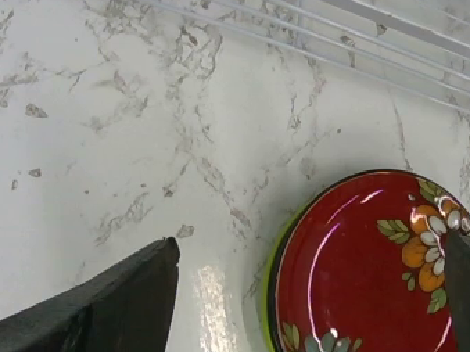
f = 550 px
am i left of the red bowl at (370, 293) yes
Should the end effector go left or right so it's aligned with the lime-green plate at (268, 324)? left
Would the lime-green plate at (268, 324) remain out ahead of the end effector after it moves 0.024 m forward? yes
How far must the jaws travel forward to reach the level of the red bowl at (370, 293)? 3.4 in
